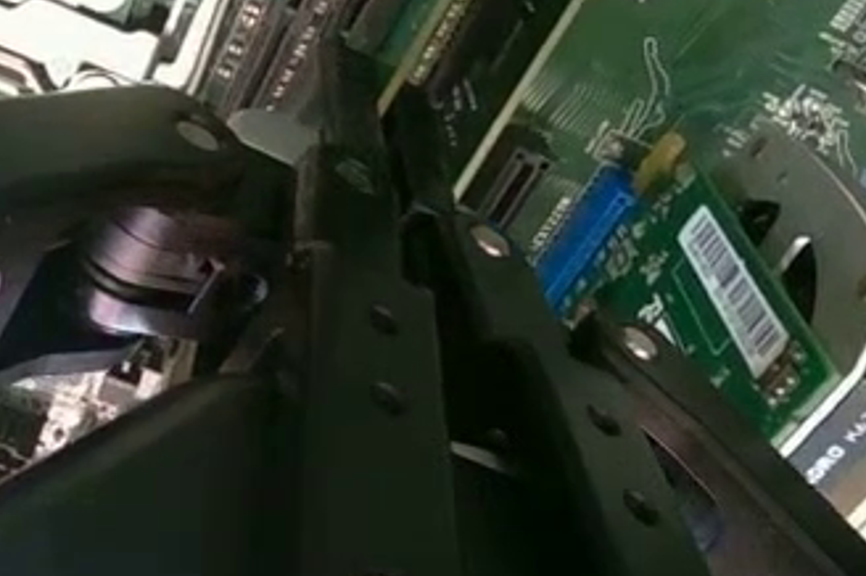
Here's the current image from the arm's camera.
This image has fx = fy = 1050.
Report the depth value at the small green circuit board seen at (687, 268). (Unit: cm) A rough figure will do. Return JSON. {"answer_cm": 16}
